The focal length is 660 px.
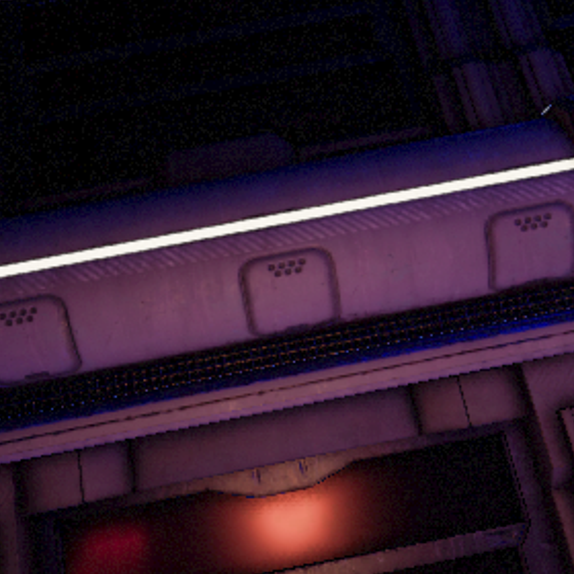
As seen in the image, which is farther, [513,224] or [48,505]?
[48,505]

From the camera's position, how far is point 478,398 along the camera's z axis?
5.27 meters

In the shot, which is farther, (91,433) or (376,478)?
(376,478)

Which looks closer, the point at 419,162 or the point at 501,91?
the point at 419,162

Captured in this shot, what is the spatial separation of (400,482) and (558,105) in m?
3.12

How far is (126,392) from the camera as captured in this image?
15.6 feet

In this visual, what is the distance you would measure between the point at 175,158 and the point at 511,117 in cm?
288

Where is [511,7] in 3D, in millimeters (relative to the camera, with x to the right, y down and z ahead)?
(2036, -2548, 5721)

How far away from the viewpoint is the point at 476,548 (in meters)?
5.36

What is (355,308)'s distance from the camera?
4.66 metres

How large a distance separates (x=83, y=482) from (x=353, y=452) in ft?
6.79

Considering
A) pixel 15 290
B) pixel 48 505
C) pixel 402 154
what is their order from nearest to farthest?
pixel 15 290, pixel 402 154, pixel 48 505

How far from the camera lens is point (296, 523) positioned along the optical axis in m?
5.43

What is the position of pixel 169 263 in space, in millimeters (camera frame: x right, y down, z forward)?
(-799, -180, 4421)

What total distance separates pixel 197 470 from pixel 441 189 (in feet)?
9.29

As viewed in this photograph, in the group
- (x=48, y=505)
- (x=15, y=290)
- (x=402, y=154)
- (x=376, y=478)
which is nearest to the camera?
(x=15, y=290)

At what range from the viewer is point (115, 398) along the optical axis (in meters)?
4.70

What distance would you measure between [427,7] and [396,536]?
175 inches

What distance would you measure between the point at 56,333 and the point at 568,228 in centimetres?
355

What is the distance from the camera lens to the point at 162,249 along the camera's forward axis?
14.6ft

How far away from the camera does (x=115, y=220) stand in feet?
14.9

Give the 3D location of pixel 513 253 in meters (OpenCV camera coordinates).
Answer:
(1.55, -0.26, 4.60)

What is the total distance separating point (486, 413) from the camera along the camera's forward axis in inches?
207
